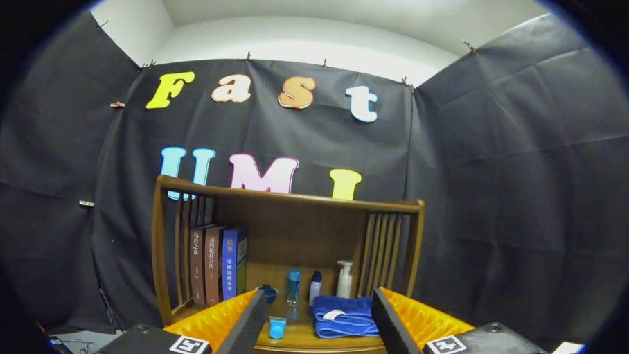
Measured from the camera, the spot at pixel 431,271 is 88.0 cm away.
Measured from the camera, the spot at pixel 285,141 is 110.4 cm away.
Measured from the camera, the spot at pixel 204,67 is 119.1 cm away.
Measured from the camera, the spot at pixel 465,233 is 76.1 cm away.
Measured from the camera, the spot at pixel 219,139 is 108.9 cm away.
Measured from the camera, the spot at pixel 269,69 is 123.3 cm away.
